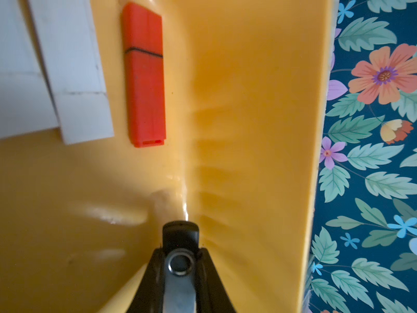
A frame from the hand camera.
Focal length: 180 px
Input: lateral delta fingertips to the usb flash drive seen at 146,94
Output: 0.018 m left or so.
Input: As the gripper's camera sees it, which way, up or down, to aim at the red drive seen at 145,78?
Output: Needs to go up.
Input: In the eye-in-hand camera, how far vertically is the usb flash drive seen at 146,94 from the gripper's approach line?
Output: Approximately 0.075 m up.
